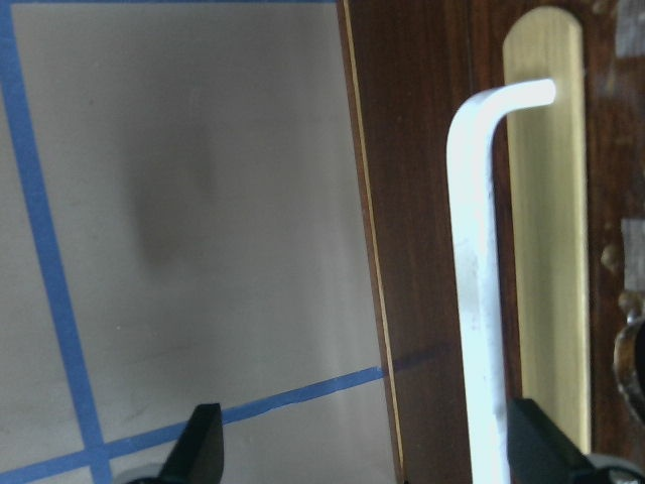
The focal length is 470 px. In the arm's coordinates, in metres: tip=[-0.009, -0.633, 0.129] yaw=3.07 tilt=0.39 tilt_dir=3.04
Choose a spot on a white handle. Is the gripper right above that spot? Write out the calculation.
White handle: pixel (478, 116)
Where the gripper would land: (261, 313)
Error right in the image: about 0.027 m
Error up in the image: about 0.096 m
Image right, in the arm's axes = (cos(yaw), sin(yaw)) = (cos(3.07), sin(3.07)) = (-0.997, 0.072)
Image up, in the arm's axes = (-sin(yaw), cos(yaw)) = (-0.072, -0.997)
Move = error right * image right + error up * image up = 0.027 * (-0.997, 0.072) + 0.096 * (-0.072, -0.997) = (-0.034, -0.094) m
New position = tip + move = (-0.009, -0.633) + (-0.034, -0.094) = (-0.043, -0.727) m
Distance to move = sqrt((-0.034)^2 + (-0.094)^2) = 0.100 m
Lined up (within 0.02 m)? 0.100 >= 0.02, so no
